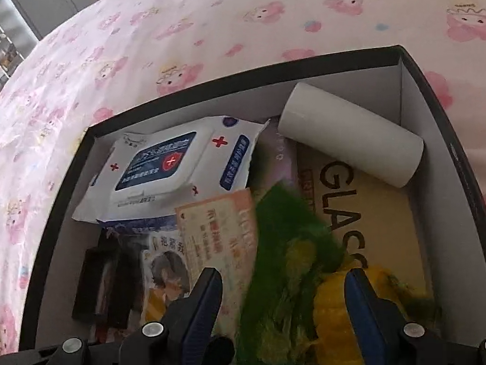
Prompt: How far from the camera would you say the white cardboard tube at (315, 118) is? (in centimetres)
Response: 18.6 centimetres

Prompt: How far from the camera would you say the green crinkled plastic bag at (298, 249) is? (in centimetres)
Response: 15.0 centimetres

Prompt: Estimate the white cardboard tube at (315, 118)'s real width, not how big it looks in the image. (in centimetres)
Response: 4.0 centimetres

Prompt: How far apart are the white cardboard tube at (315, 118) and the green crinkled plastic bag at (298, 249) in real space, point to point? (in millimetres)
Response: 88 millimetres

